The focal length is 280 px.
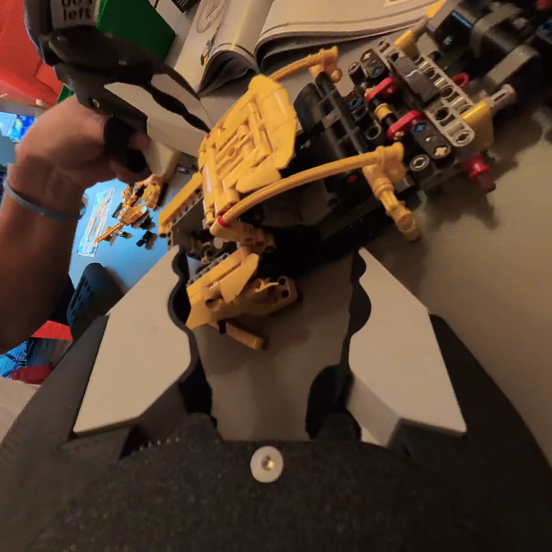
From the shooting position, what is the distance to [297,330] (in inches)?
6.61

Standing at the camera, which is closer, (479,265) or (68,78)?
(479,265)

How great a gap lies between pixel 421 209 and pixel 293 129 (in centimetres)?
7.4

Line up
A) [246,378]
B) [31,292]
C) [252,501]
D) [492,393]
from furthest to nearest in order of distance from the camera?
[31,292]
[246,378]
[492,393]
[252,501]

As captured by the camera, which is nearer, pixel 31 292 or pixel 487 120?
pixel 487 120

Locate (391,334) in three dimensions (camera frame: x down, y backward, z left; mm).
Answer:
(17, -82, -34)

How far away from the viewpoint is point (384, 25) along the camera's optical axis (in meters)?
0.18

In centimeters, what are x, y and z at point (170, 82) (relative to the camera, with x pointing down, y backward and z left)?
(-16.5, -23.2, 9.0)

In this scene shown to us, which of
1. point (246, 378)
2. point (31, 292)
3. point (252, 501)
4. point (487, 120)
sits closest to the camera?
point (252, 501)

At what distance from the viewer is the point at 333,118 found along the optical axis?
0.432 ft

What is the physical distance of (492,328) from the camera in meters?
0.11

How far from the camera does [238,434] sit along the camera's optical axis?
17.7cm

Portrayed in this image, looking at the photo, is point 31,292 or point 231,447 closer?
point 231,447

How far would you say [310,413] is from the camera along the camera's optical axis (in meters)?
0.15

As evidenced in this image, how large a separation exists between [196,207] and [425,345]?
0.15 metres

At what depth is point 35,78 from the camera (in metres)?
0.78

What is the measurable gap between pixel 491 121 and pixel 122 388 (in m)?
0.16

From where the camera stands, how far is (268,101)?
0.13 meters

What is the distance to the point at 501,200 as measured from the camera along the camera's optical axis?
117 mm

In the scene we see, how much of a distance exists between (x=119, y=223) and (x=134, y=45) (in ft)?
0.82

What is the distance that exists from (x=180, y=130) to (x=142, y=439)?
0.21 metres

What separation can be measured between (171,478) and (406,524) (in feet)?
0.13

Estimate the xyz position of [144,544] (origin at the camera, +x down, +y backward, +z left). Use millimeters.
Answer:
(40, -41, 19)
